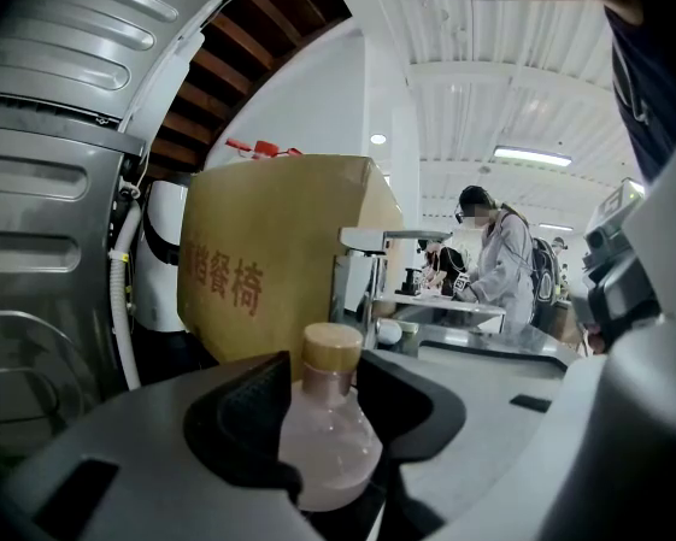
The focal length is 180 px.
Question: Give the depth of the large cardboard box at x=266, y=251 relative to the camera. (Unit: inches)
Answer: 10.6 in

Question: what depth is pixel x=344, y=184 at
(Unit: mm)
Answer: 232 mm

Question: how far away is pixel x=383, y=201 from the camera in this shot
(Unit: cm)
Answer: 29.8 cm

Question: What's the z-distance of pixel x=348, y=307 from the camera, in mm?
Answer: 163 mm

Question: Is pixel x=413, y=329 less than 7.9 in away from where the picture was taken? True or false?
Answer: false

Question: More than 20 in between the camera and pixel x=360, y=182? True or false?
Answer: false

